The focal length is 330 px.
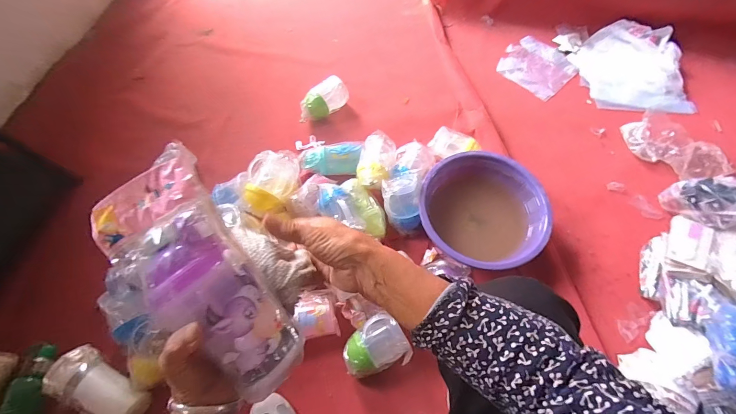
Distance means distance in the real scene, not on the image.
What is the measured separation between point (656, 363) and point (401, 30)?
3.751 feet

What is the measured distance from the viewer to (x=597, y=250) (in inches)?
31.79

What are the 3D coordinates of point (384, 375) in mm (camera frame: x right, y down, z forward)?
(35, 360, 711)

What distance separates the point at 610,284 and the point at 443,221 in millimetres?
407

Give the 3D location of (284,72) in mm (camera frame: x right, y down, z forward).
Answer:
(-279, -451, 1114)

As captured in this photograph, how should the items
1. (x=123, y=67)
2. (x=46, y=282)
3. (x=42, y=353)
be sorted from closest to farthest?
(x=42, y=353)
(x=46, y=282)
(x=123, y=67)

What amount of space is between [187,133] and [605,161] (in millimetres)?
1210

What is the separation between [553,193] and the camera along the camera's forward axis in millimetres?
872

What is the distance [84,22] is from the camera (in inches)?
54.99

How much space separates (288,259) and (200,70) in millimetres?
1035

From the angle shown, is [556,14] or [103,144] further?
[556,14]

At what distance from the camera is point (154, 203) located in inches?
11.06

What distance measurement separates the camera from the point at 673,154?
33.95 inches

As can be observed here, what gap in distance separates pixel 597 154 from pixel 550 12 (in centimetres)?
51.8

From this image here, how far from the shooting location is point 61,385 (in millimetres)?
667

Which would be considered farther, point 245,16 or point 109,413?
point 245,16

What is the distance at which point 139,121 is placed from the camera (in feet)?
3.289

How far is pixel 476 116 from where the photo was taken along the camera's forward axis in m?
0.978

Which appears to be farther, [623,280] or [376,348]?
[623,280]

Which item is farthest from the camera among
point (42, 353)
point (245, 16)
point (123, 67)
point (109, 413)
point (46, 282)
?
point (245, 16)

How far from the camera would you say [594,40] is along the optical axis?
42.70 inches

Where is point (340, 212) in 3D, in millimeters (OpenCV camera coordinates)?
(-60, 11, 731)

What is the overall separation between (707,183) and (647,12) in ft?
2.101
